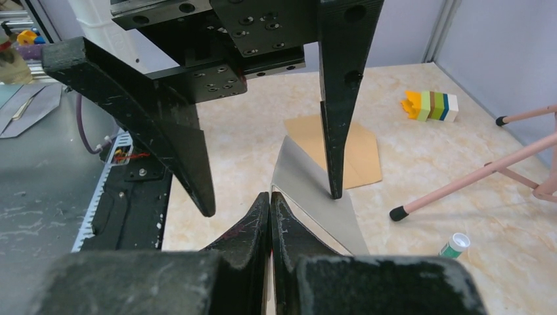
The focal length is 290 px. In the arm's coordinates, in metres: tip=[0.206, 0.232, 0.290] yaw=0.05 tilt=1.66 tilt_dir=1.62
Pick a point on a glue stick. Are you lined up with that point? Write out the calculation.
Glue stick: pixel (457, 244)
Where the gripper would land if lowered straight down: below the picture
Gap right in the picture ≈ 0.225 m
Gap up in the picture ≈ 0.080 m
Picture right, in the arm's axes = (cos(yaw), sin(yaw)) = (cos(0.05), sin(0.05)) = (0.999, 0.050)
Picture up, in the arm's axes = (-sin(yaw), cos(yaw)) = (-0.050, 0.999)
Move = gap right × picture right + gap up × picture up = 0.225 × (0.999, 0.050) + 0.080 × (-0.050, 0.999) = (0.221, 0.091) m
Goal = tip + move = (0.206, 0.232) + (0.221, 0.091) = (0.427, 0.323) m
Distance to move = √(0.221² + 0.091²) = 0.239 m
Lined up (within 0.02 m)? 0.239 ≥ 0.02, so no
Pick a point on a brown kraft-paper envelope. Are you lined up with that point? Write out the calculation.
Brown kraft-paper envelope: pixel (362, 167)
Where the gripper would land if lowered straight down: below the picture
Gap right in the picture ≈ 0.169 m
Gap up in the picture ≈ 0.281 m
Picture right, in the arm's axes = (cos(yaw), sin(yaw)) = (cos(0.05), sin(0.05)) = (0.999, 0.050)
Picture up, in the arm's axes = (-sin(yaw), cos(yaw)) = (-0.050, 0.999)
Move = gap right × picture right + gap up × picture up = 0.169 × (0.999, 0.050) + 0.281 × (-0.050, 0.999) = (0.155, 0.289) m
Goal = tip + move = (0.206, 0.232) + (0.155, 0.289) = (0.361, 0.521) m
Distance to move = √(0.155² + 0.289²) = 0.328 m
Lined up (within 0.02 m)? 0.328 ≥ 0.02, so no
